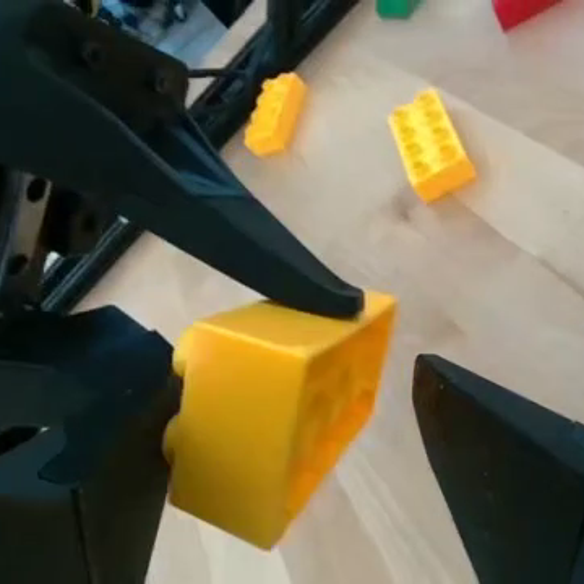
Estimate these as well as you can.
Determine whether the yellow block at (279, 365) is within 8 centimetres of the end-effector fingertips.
Yes
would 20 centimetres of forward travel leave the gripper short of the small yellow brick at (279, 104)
Yes
